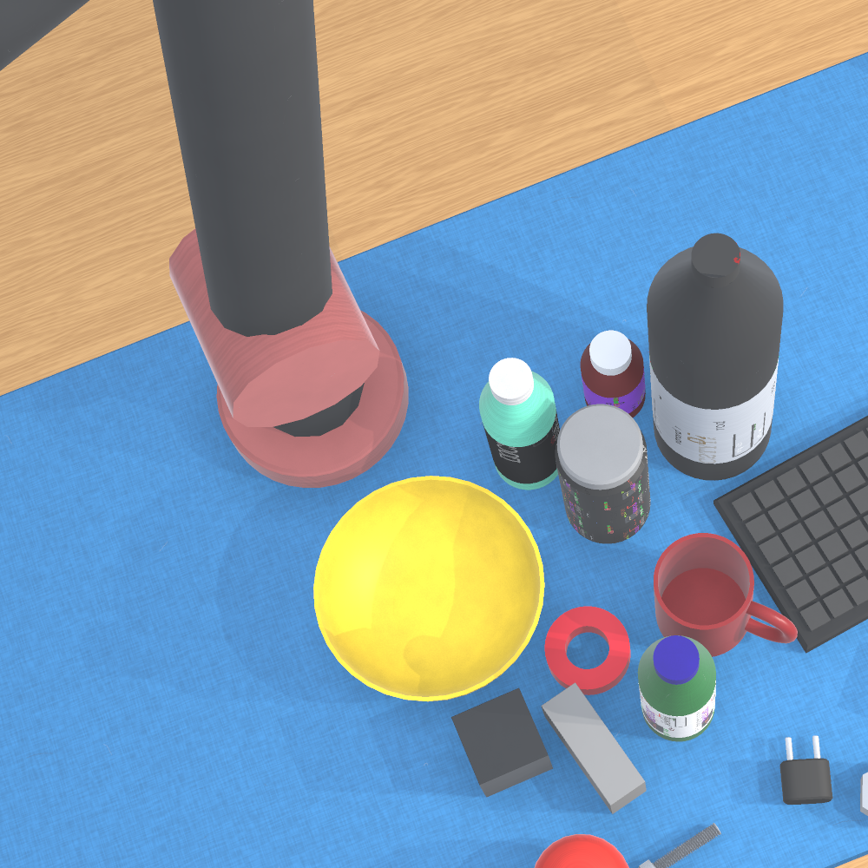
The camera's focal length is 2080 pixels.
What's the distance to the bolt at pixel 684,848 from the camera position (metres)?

1.45 metres.

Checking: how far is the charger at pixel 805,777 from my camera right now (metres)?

1.45 metres.

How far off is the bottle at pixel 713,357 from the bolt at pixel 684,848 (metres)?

0.36 metres.

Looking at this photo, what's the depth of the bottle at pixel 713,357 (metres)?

1.33 metres.

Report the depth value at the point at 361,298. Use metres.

1.64 metres.

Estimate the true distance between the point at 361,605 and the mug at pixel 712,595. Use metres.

0.26 metres.

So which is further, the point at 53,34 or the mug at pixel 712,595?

The point at 53,34.

